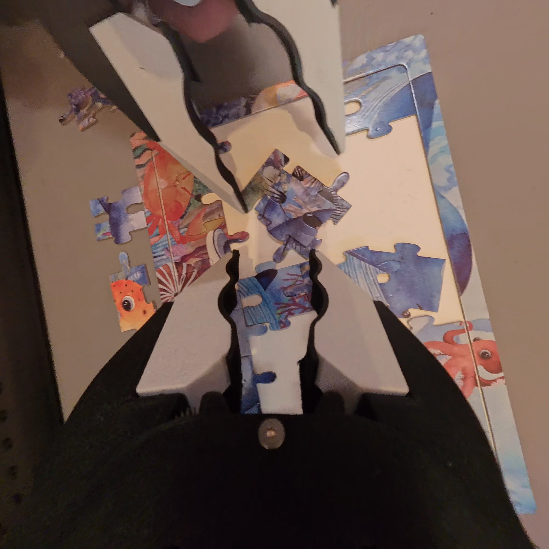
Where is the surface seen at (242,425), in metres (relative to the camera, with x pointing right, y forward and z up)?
(-0.007, 0.051, -0.033)

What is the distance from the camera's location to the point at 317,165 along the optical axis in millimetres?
161

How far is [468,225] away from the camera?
14.5 cm

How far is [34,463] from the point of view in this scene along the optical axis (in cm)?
17.8

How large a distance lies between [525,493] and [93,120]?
0.400 m

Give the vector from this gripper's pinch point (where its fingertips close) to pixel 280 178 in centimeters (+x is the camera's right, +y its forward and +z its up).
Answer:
(0.4, 1.2, 5.4)

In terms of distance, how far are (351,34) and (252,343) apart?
0.737 ft

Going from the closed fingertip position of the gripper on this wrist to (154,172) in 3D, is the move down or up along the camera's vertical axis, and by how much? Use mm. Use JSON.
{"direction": "up", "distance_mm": 65}

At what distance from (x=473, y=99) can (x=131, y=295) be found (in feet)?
0.897

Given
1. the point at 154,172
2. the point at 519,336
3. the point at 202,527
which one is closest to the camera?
the point at 202,527

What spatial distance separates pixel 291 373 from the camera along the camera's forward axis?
0.163 m

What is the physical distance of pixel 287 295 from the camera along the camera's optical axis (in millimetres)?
163

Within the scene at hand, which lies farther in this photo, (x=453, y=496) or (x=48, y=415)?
(x=48, y=415)

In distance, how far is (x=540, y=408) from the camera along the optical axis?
138 millimetres

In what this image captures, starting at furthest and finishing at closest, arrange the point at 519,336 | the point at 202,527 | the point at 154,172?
the point at 154,172 → the point at 519,336 → the point at 202,527

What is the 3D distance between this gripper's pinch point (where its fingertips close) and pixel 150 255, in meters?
0.103

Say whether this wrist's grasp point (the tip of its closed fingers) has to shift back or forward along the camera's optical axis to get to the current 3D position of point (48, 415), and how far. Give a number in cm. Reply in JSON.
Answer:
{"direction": "forward", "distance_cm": 3.4}

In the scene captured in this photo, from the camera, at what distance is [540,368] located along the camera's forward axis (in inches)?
5.43

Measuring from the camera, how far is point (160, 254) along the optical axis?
0.180 metres

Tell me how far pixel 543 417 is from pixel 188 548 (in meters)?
0.205

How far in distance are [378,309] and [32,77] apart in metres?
0.330

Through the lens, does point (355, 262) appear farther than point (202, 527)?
Yes

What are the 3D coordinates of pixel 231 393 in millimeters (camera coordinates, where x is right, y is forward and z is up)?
(-32, 169, -88)

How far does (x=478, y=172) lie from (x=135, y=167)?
243 millimetres

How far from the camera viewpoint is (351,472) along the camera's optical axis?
0.144 feet

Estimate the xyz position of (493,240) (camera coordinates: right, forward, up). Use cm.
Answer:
(13.6, 14.2, 2.1)
